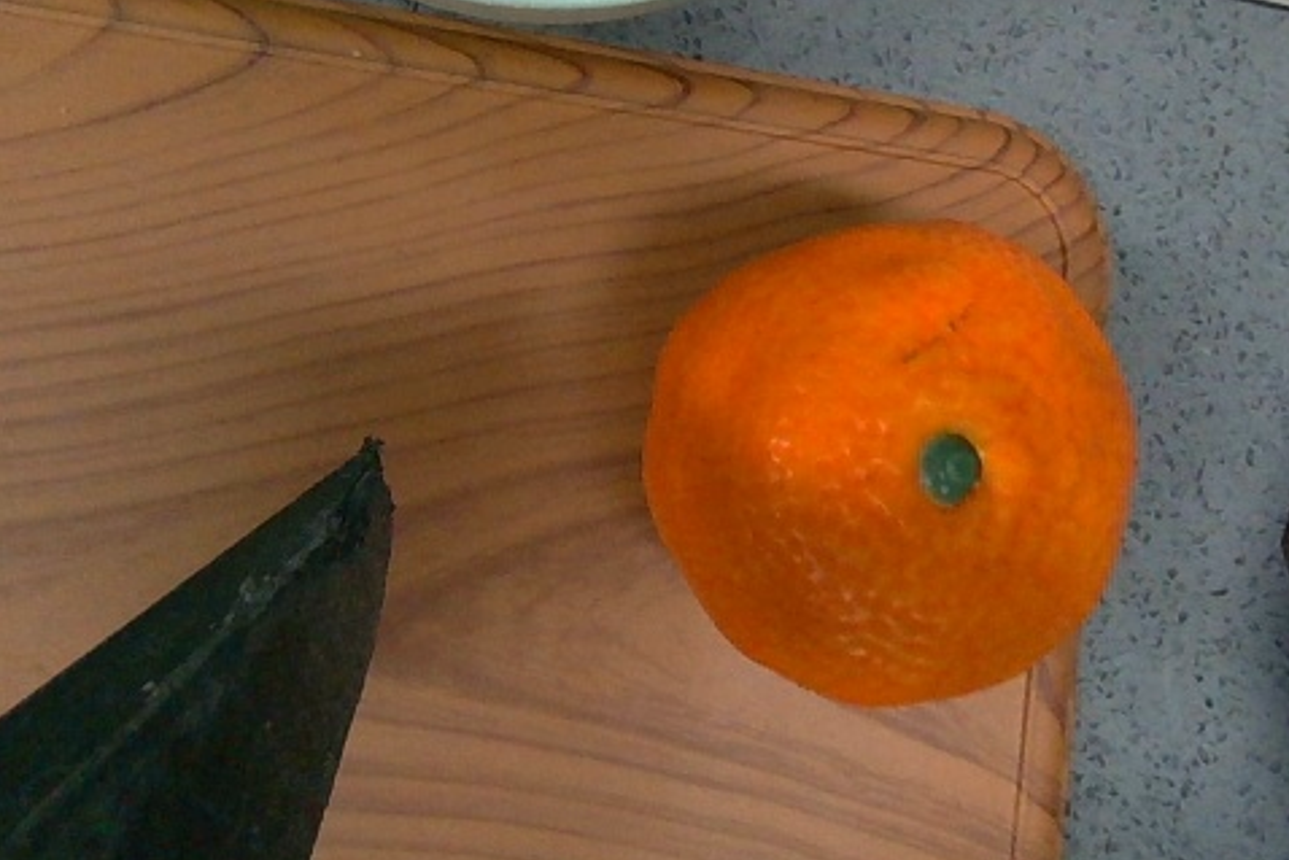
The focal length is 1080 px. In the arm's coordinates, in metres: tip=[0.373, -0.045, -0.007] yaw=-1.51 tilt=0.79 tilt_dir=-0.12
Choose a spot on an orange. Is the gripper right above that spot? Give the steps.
Orange: pixel (891, 459)
Going straight down, the gripper lands at: (757, 518)
Error right in the image ≈ 0.017 m
Error up in the image ≈ 0.008 m
Image right, in the arm's axes = (cos(yaw), sin(yaw)) = (cos(-1.51), sin(-1.51)) = (0.061, -0.998)
Image up, in the arm's axes = (-sin(yaw), cos(yaw)) = (0.998, 0.061)
Move = error right × image right + error up × image up = 0.017 × (0.061, -0.998) + 0.008 × (0.998, 0.061) = (0.009, -0.016) m
Target = tip + move = (0.373, -0.045) + (0.009, -0.016) = (0.382, -0.061) m
Distance to move = √(0.009² + (-0.016)²) = 0.018 m
Lined up (within 0.02 m)? 0.018 < 0.02, so yes
